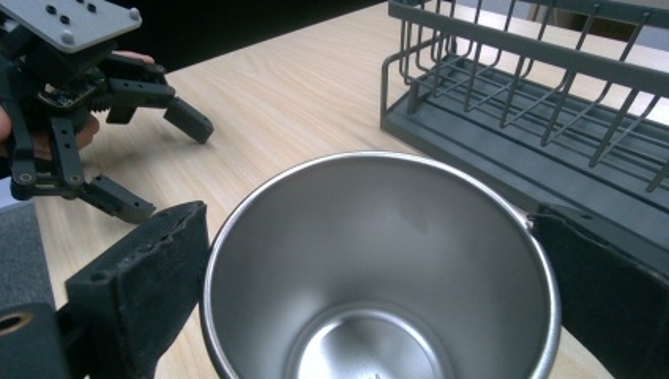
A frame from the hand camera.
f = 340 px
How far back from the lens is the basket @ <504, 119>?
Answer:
8 inches
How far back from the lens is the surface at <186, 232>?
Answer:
3 inches
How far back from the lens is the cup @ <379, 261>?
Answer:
4 inches
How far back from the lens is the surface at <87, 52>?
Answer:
8 inches
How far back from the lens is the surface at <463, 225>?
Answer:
4 inches
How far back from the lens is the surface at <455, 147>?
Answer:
10 inches
